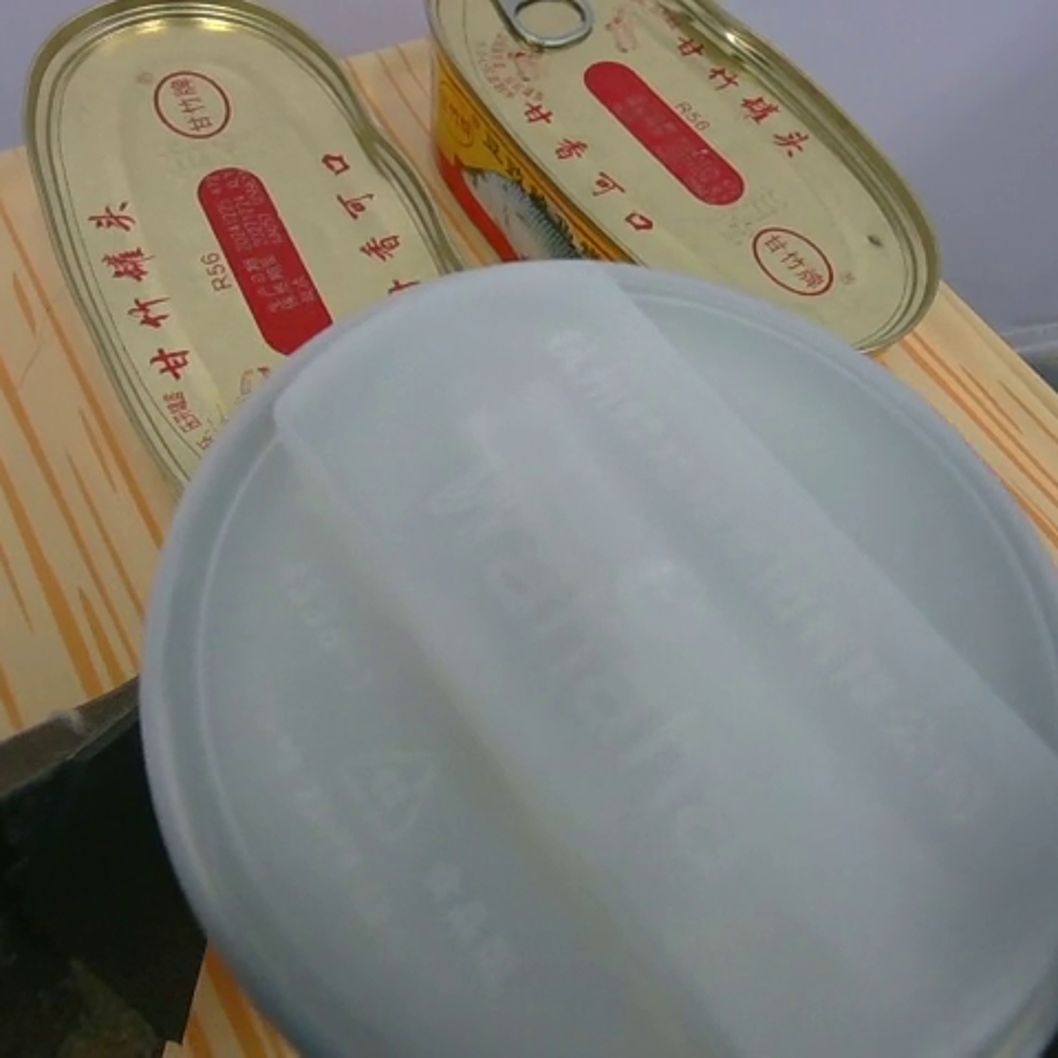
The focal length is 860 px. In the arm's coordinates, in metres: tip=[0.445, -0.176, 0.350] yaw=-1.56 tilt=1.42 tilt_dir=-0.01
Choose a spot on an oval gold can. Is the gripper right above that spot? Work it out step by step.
Oval gold can: pixel (613, 131)
Spot straight below the gripper: (489, 638)
Gap right in the image ≈ 0.028 m
Gap up in the image ≈ 0.119 m
Image right, in the arm's axes = (cos(yaw), sin(yaw)) = (cos(-1.56), sin(-1.56)) = (0.011, -1.000)
Image up, in the arm's axes = (-sin(yaw), cos(yaw)) = (1.000, 0.011)
Move = gap right × image right + gap up × image up = 0.028 × (0.011, -1.000) + 0.119 × (1.000, 0.011) = (0.119, -0.027) m
Goal = tip + move = (0.445, -0.176) + (0.119, -0.027) = (0.564, -0.203) m
Distance to move = √(0.119² + (-0.027)²) = 0.122 m
Lined up (within 0.02 m)? 0.122 ≥ 0.02, so no
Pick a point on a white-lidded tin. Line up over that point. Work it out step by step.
White-lidded tin: pixel (624, 693)
Spot straight below the gripper: (489, 638)
Gap right in the image ≈ 0.007 m
Gap up in the image ≈ -0.036 m
Image right, in the arm's axes = (cos(yaw), sin(yaw)) = (cos(-1.56), sin(-1.56)) = (0.011, -1.000)
Image up, in the arm's axes = (-sin(yaw), cos(yaw)) = (1.000, 0.011)
Move = gap right × image right + gap up × image up = 0.007 × (0.011, -1.000) + (-0.036) × (1.000, 0.011) = (-0.036, -0.007) m
Goal = tip + move = (0.445, -0.176) + (-0.036, -0.007) = (0.409, -0.183) m
Distance to move = √((-0.036)² + (-0.007)²) = 0.037 m
Lined up before the move (within 0.02 m)? 0.037 ≥ 0.02, so no
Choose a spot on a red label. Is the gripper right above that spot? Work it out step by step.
Red label: pixel (613, 82)
Spot straight below the gripper: (489, 638)
Gap right in the image ≈ 0.029 m
Gap up in the image ≈ 0.135 m
Image right, in the arm's axes = (cos(yaw), sin(yaw)) = (cos(-1.56), sin(-1.56)) = (0.011, -1.000)
Image up, in the arm's axes = (-sin(yaw), cos(yaw)) = (1.000, 0.011)
Move = gap right × image right + gap up × image up = 0.029 × (0.011, -1.000) + 0.135 × (1.000, 0.011) = (0.135, -0.028) m
Goal = tip + move = (0.445, -0.176) + (0.135, -0.028) = (0.580, -0.204) m
Distance to move = √(0.135² + (-0.028)²) = 0.138 m
Lined up (within 0.02 m)? 0.138 ≥ 0.02, so no
